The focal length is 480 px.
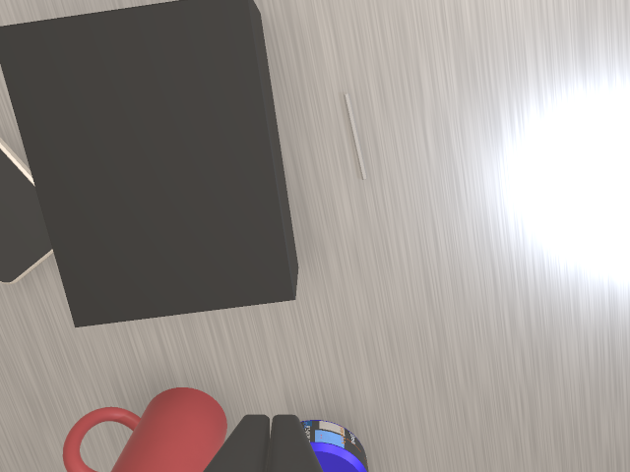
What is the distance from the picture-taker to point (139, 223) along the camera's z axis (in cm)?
28.0

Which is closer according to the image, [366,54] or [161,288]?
[161,288]

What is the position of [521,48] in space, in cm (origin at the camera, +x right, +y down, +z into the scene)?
(13.5, -12.2, 31.6)

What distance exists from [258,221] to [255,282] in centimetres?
3.8

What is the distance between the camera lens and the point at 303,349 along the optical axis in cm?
37.1

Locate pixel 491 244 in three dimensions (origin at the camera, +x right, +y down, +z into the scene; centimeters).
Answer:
(12.8, 0.6, 35.0)

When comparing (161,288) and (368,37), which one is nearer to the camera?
(161,288)

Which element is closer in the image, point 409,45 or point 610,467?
point 409,45

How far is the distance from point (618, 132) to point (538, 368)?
182 millimetres

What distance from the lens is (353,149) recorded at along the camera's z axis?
0.33 m

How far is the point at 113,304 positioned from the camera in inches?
11.51

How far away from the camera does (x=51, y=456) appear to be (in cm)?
39.4

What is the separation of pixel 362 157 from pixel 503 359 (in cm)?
19.2

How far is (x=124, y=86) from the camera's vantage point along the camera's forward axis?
10.25 inches

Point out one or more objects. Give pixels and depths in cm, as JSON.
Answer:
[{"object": "box", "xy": [155, 157], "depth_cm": 27.0}, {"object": "mug", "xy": [159, 435], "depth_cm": 32.3}]

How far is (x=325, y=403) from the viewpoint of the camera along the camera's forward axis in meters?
0.38

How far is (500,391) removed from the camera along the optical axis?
0.38 m

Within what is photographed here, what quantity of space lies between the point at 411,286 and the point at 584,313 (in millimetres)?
132
